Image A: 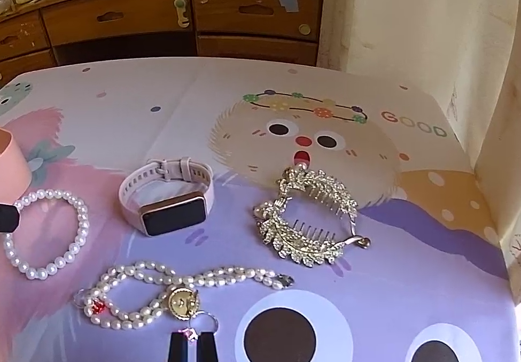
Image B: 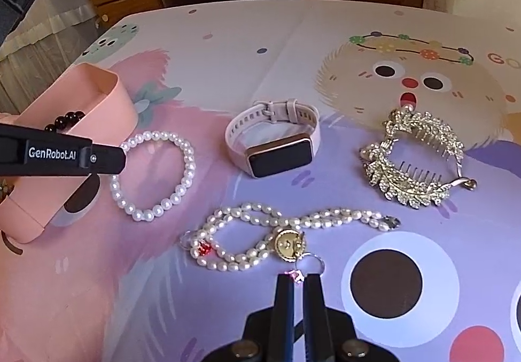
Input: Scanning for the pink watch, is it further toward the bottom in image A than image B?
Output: yes
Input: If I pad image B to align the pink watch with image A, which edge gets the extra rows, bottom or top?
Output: top
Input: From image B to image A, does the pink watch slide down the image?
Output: yes
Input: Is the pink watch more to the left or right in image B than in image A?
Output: right
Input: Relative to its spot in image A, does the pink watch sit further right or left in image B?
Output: right
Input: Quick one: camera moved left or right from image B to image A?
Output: right
